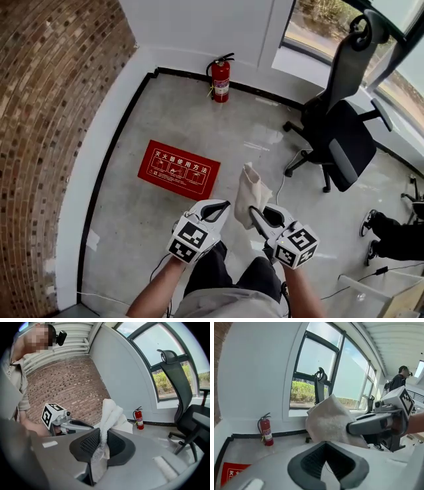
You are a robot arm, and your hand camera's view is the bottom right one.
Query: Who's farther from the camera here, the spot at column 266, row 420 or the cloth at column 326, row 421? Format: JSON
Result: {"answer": "spot at column 266, row 420"}
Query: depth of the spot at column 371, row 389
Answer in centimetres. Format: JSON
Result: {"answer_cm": 282.2}
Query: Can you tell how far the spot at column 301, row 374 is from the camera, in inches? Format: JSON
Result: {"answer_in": 46.8}
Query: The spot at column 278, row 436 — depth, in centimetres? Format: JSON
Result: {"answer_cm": 102.4}
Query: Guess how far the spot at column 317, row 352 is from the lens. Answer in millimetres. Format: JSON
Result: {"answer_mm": 1183}
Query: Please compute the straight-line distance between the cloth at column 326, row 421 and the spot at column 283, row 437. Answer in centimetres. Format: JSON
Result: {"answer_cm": 123.5}
